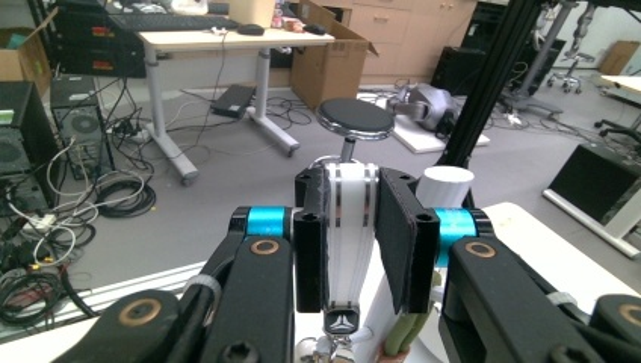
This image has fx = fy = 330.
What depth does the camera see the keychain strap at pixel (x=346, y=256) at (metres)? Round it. 0.1 m.
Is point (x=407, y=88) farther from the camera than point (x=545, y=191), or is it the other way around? Point (x=407, y=88).
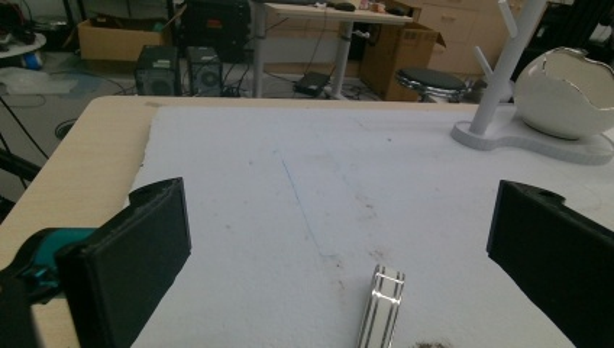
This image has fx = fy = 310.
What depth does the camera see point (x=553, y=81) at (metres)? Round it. 0.4 m.
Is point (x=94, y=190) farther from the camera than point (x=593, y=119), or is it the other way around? Point (x=593, y=119).
